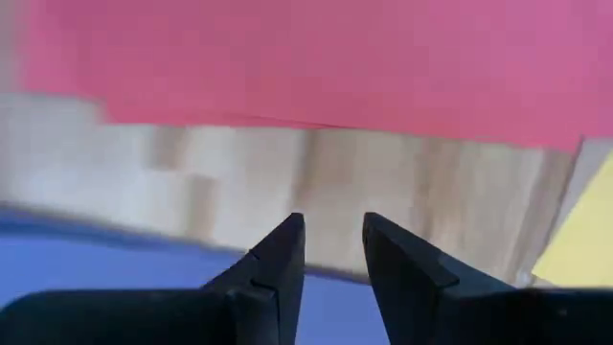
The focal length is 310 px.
- the red sheet @ (477, 70) left or right of hand: right
- the red sheet @ (477, 70) vertical alignment error from the gripper's centerline, hand camera: 5 cm up
